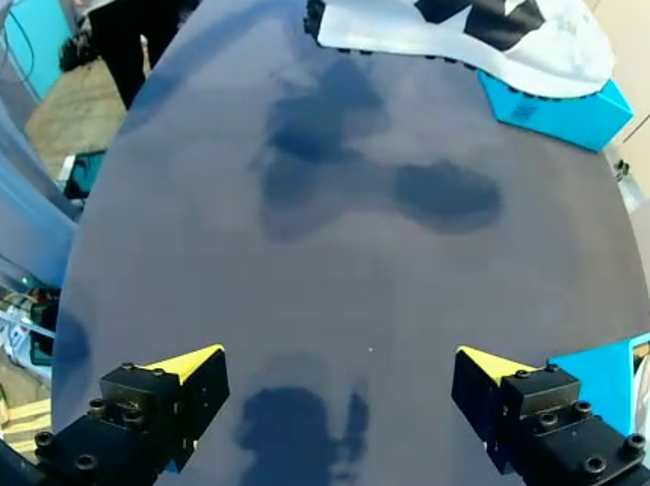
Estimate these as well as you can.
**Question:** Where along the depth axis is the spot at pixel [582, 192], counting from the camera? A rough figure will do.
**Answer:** 44 cm.

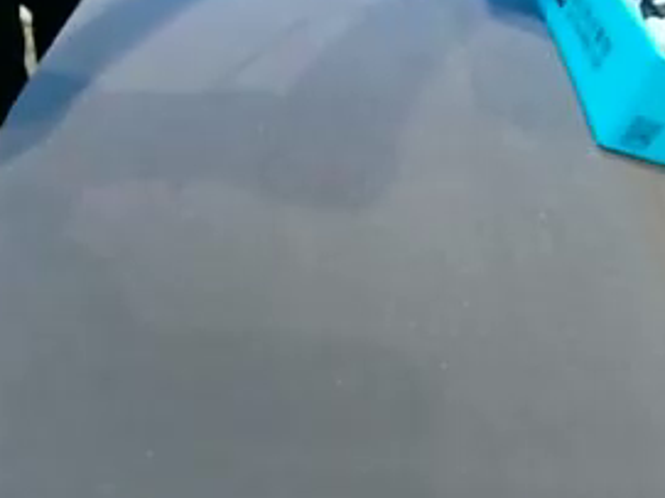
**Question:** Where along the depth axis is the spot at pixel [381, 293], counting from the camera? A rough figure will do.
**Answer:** 39 cm.

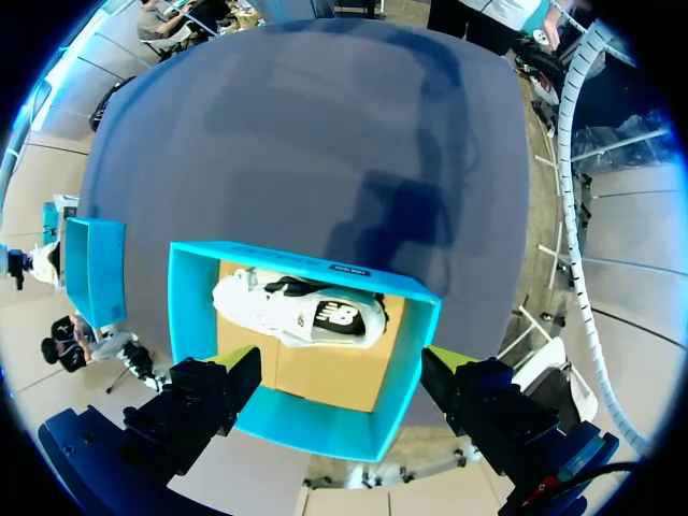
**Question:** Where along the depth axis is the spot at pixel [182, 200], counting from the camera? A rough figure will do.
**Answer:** 40 cm.

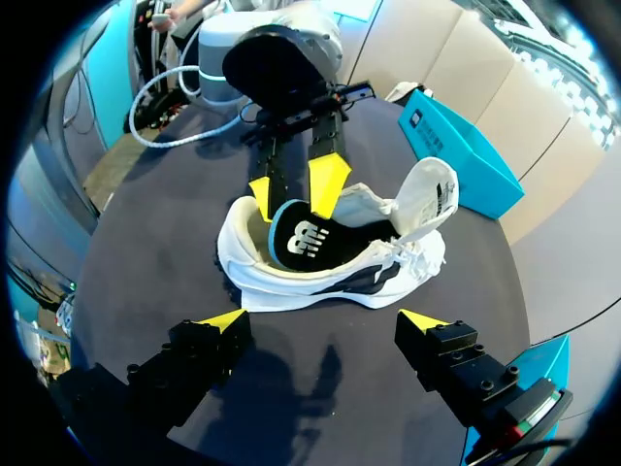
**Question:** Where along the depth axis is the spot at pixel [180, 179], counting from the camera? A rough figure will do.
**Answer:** 26 cm.

